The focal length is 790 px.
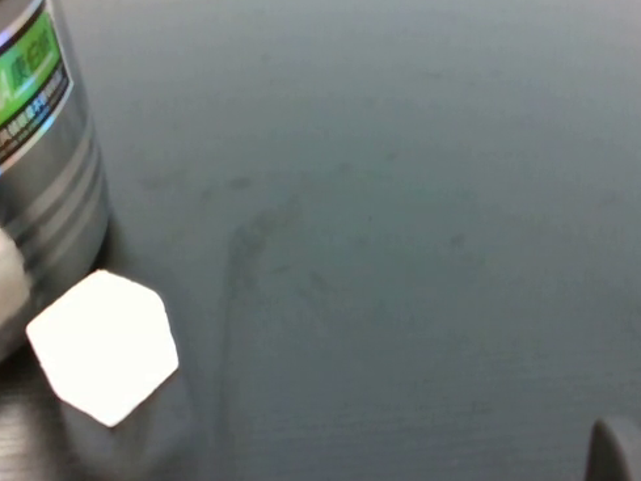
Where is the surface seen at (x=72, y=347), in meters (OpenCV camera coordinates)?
(-0.076, 0.033, 0.242)

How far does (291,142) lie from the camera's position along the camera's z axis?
1.204 feet

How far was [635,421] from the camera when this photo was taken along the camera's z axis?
0.26m

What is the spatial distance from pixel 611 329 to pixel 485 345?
48 millimetres

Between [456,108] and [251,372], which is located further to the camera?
[456,108]

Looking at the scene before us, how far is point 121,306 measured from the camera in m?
0.25

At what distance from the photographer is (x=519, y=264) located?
1.023ft

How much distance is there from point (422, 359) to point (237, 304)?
7.1cm

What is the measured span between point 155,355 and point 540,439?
0.421ft

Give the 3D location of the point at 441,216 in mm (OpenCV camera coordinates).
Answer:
(51, -10, 331)

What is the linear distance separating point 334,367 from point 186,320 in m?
0.06

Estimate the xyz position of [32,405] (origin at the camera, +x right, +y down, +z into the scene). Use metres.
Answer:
(-0.093, 0.054, 0.256)

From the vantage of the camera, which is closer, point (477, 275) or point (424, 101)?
point (477, 275)

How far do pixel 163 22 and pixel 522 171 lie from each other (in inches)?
8.67

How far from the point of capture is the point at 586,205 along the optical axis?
0.34 m

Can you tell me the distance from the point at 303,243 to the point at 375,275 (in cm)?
3.3

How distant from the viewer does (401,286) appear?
0.986 feet

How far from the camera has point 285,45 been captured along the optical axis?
43.4cm

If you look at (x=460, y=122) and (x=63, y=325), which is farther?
(x=460, y=122)

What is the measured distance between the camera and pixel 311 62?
1.383ft

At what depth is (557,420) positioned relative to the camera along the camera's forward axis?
25.8 cm
